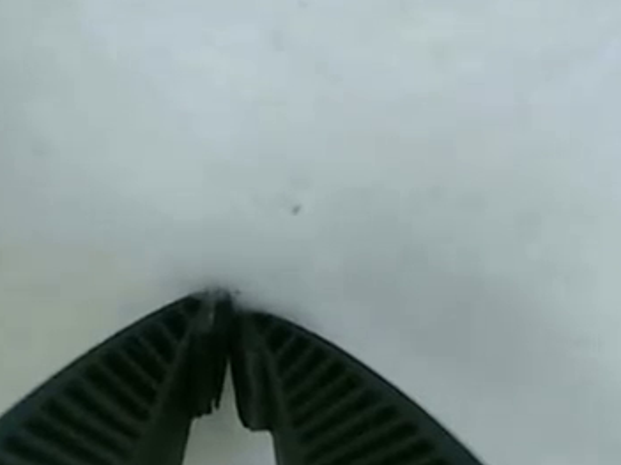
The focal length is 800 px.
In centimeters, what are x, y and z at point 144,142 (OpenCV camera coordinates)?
(-2.7, -1.5, 12.9)

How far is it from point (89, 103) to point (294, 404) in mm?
59

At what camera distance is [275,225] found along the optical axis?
13.6cm

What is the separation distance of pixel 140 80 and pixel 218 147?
1.6 cm

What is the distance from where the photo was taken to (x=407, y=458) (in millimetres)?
94

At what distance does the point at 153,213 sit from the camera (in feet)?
0.441

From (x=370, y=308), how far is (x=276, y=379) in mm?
38

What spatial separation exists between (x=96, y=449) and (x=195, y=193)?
0.051 meters

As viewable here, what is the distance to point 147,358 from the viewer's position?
0.376ft

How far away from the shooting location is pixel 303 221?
0.444 ft

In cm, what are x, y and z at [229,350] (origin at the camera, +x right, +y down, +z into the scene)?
(-1.4, 2.0, 13.4)

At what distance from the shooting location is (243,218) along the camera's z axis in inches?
5.31

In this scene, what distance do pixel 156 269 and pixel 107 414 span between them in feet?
0.138

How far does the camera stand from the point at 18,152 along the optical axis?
0.424 ft

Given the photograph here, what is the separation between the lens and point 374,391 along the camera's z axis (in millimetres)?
105

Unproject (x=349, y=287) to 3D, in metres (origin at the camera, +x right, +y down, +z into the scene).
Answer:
(0.007, 0.010, 0.141)

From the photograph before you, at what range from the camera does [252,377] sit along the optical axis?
0.385 ft
